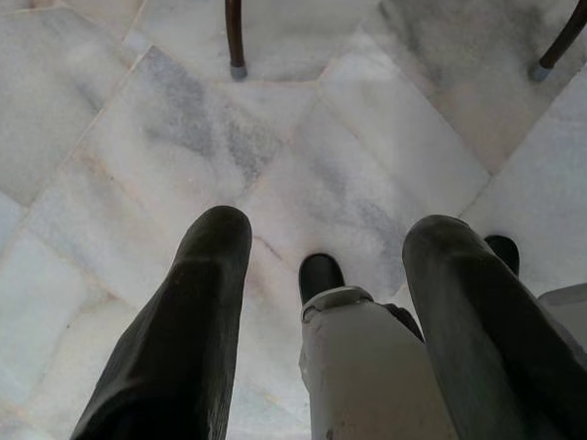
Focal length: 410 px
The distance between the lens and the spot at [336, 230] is 61 cm.
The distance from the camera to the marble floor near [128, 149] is 62 cm.
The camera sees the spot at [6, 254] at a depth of 63 cm.
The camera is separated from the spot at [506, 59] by 60 cm.
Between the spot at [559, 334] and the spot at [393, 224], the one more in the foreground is the spot at [559, 334].
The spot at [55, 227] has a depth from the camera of 62 cm.
